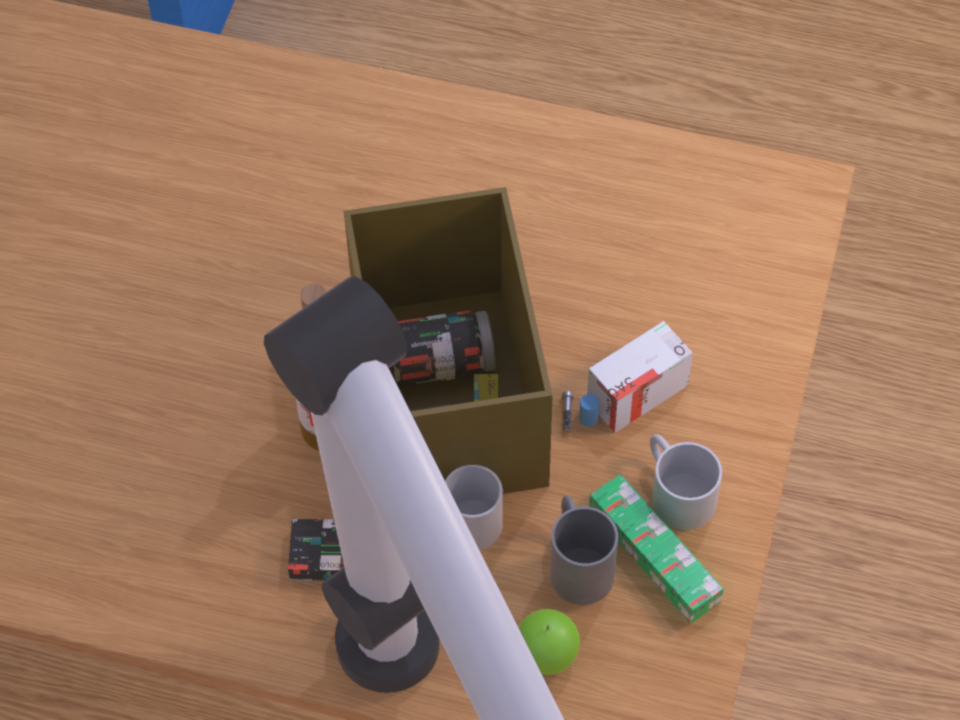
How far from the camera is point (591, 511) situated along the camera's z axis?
8.578ft

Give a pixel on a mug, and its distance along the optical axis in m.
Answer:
(478,502), 2.731 m

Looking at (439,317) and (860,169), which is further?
(860,169)

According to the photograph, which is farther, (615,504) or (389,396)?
(615,504)

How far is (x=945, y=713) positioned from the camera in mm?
3579

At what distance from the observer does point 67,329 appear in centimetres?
287.4

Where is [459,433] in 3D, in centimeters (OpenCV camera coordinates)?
(-2.4, 8.6, 259.6)

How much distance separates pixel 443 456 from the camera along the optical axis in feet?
8.65

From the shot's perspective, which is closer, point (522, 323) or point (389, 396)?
point (389, 396)

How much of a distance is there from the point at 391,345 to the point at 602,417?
0.74 metres

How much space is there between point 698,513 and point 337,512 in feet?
1.79

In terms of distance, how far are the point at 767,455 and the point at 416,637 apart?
504 mm

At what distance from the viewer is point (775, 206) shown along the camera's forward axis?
2.96 meters

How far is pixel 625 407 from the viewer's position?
274.7 centimetres

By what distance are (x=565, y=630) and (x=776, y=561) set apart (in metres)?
1.22

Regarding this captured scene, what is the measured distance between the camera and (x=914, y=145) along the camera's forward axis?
4178 millimetres

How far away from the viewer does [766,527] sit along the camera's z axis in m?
2.71

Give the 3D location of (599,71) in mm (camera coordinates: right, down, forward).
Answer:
(229, -553, 4278)
